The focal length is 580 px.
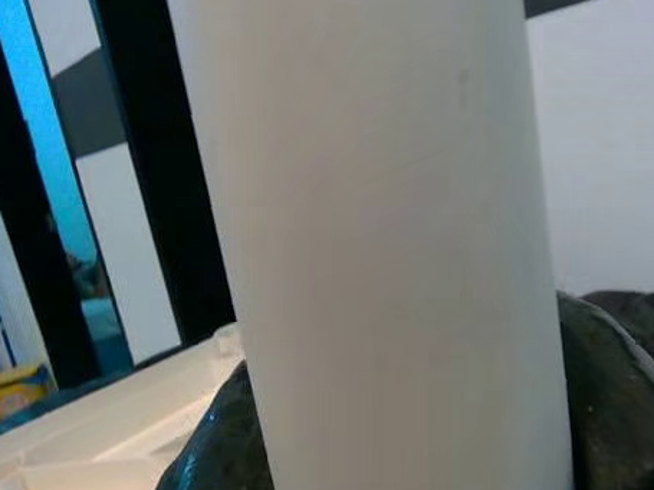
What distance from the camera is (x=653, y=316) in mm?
554

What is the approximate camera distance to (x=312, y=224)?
0.184ft

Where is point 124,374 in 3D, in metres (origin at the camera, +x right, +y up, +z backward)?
(-0.203, -0.131, -0.588)

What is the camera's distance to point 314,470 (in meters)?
0.057

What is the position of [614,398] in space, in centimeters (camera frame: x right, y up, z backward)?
(3.1, -1.6, -5.9)

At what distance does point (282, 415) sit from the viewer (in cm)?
5.8

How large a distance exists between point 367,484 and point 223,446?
0.053 ft

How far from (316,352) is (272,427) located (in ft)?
0.033

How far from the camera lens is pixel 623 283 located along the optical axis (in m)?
0.610

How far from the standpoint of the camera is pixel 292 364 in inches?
2.22

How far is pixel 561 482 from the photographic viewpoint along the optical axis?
5.8 centimetres

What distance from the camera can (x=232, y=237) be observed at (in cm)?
5.9

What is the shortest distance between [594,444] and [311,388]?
0.098 feet

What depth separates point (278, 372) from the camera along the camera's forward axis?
57 mm

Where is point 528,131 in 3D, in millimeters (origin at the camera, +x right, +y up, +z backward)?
(21, 12, -60)
